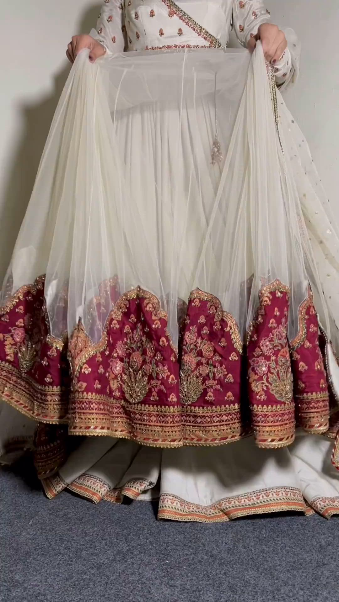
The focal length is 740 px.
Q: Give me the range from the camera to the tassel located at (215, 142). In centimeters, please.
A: Its depth is about 180.2cm.
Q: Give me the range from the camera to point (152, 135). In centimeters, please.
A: Its depth is about 184.7cm.
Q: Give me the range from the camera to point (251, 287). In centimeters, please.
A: Its depth is about 169.3cm.
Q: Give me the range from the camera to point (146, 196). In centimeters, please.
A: Its depth is about 180.4cm.
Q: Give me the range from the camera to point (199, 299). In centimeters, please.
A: Its depth is about 171.1cm.
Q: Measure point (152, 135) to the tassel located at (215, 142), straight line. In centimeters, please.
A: Roughly 16.5cm in a straight line.
